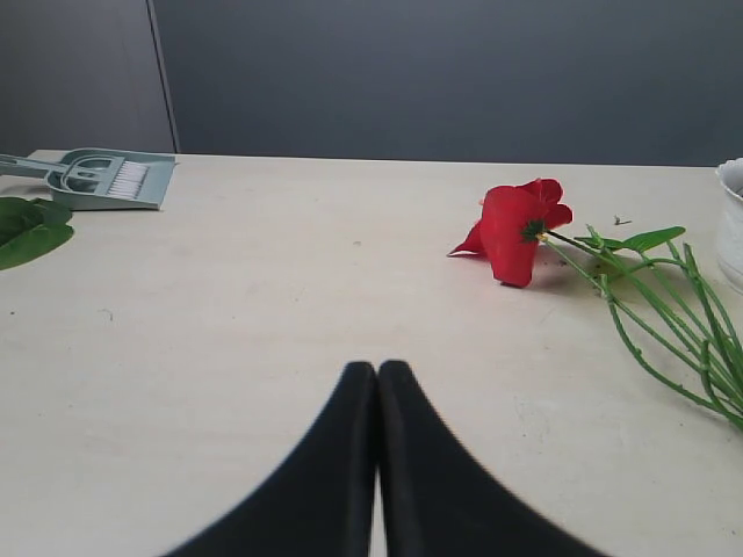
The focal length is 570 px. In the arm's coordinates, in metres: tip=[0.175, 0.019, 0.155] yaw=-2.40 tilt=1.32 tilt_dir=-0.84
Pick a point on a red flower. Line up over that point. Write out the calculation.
Red flower: at (517, 228)
Spot straight below the gripper: below the picture
Offset right in the picture ≈ 0.115 m
Offset up in the picture ≈ 0.287 m
Picture right, in the arm's axes = (cos(yaw), sin(yaw)) = (cos(-2.40), sin(-2.40)) = (-0.737, -0.675)
Picture up, in the arm's axes = (-sin(yaw), cos(yaw)) = (0.675, -0.737)
Move = offset right × picture right + offset up × picture up = 0.115 × (-0.737, -0.675) + 0.287 × (0.675, -0.737) = (0.109, -0.289) m
Target = tip + move = (0.175, 0.019) + (0.109, -0.289) = (0.284, -0.270) m
Length of the move = √(0.109² + (-0.289)²) = 0.309 m
Lined up already (within 0.02 m)? 0.309 ≥ 0.02, so no
